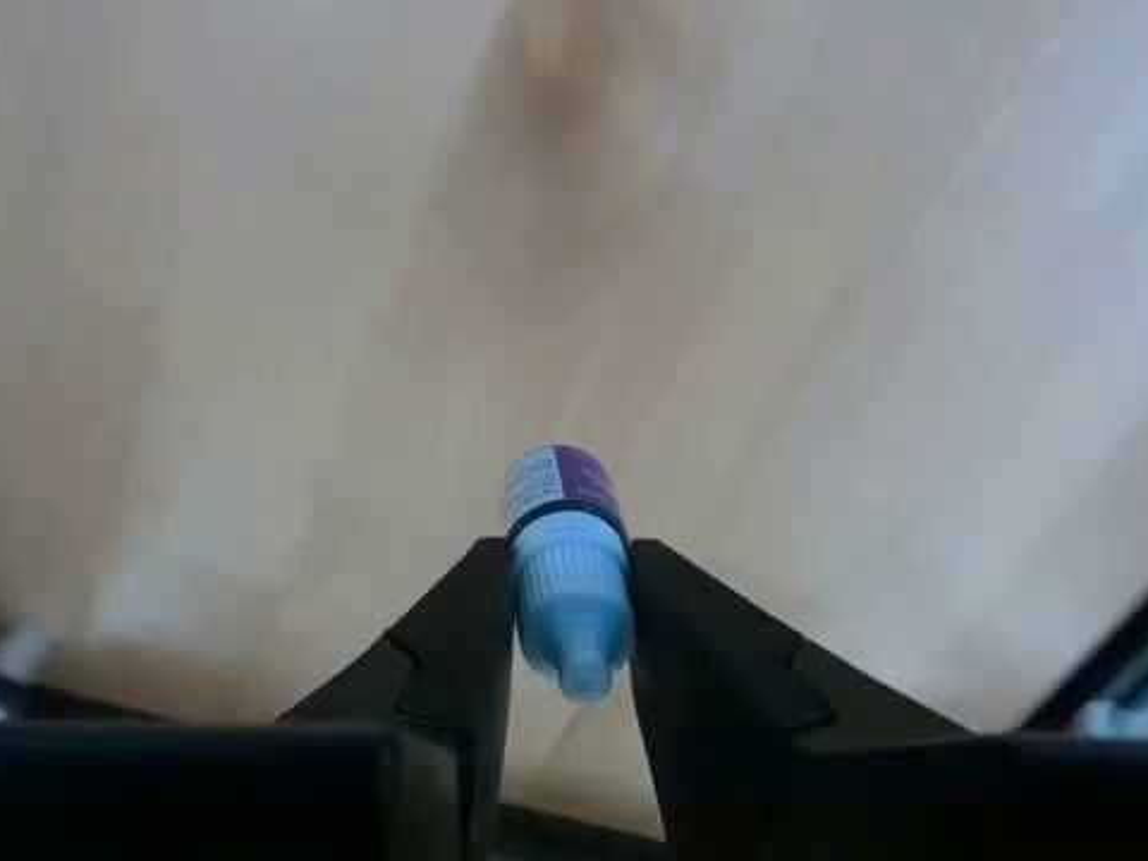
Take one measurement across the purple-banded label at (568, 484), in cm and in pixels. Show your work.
Actual size ≈ 1.5 cm
Edges: (509, 489), (609, 482)
Size in the image = √((609 - 509)² + (489 - 482)²) = 100 px
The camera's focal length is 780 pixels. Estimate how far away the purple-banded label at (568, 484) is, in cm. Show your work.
Depth = focal length × actual size / size in the image = 780 × 1.5 / 100 = 11.7 cm
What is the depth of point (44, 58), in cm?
14.5
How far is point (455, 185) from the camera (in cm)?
16.0
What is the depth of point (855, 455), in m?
0.19
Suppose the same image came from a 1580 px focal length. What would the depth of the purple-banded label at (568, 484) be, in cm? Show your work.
Depth = focal length × actual size / size in the image = 1580 × 1.5 / 100 = 23.7 cm
